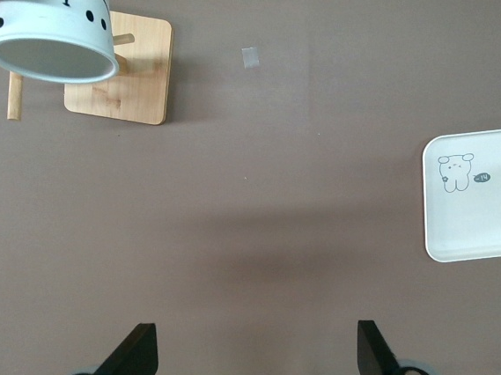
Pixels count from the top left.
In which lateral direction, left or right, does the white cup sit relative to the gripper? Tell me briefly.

Left.

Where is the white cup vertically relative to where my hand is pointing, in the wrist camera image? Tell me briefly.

Move 7.1 inches up.

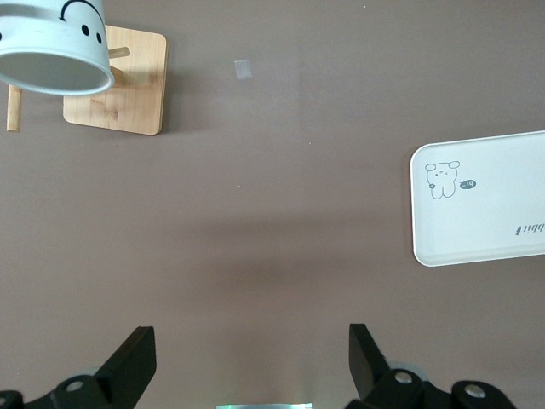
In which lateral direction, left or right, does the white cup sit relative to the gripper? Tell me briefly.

Left.

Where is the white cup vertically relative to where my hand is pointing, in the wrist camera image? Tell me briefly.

Move 7.1 inches up.

